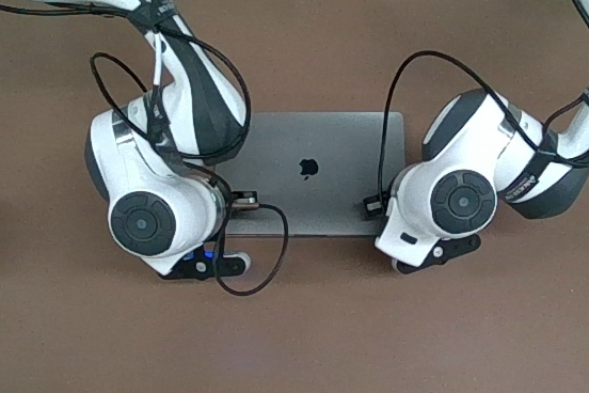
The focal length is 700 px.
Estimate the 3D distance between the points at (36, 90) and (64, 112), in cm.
6.8
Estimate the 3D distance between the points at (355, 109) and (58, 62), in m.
0.52
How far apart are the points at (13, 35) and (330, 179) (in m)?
0.62
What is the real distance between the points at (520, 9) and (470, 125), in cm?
56.0
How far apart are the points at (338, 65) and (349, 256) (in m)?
0.34
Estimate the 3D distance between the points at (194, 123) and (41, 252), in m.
0.49
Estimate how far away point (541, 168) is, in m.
0.77
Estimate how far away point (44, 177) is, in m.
1.12
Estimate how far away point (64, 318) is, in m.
1.05
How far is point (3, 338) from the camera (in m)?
1.04
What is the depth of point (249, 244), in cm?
109.0
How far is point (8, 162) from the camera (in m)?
1.13
